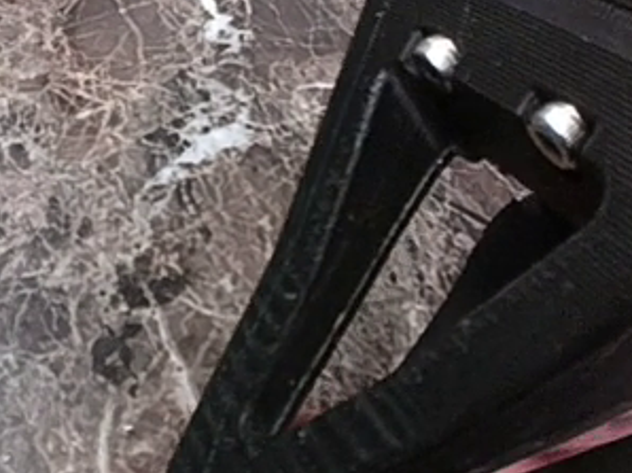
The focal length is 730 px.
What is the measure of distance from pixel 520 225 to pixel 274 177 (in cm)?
5.9

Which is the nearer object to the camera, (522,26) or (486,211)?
(522,26)

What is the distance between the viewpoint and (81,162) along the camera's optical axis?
15.2cm

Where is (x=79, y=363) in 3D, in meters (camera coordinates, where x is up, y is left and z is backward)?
(-0.022, 0.043, -0.125)

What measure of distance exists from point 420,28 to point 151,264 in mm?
79

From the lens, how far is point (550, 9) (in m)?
0.070

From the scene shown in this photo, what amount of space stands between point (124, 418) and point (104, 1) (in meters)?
0.118

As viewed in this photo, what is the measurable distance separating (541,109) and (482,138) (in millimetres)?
15

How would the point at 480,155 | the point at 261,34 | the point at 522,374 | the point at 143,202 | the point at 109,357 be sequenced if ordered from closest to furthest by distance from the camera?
1. the point at 522,374
2. the point at 480,155
3. the point at 109,357
4. the point at 143,202
5. the point at 261,34

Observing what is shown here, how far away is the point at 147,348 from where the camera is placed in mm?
130

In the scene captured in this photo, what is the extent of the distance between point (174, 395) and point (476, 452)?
7.2 cm

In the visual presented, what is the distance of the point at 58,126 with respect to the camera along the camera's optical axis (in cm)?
15.6

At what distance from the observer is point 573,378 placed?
6.0 centimetres

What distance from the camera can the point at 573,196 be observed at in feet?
0.234

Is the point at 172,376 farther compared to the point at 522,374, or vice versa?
the point at 172,376

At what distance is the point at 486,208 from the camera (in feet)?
0.565

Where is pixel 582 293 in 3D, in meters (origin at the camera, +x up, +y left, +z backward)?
(-0.005, -0.023, -0.060)

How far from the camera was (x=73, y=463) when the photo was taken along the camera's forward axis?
4.49 inches

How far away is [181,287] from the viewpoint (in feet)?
0.458

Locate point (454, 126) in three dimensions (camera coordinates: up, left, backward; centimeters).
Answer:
(1.4, -1.7, -9.0)

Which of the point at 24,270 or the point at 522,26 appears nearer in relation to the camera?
the point at 522,26

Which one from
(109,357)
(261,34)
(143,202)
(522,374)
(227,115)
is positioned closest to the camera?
(522,374)
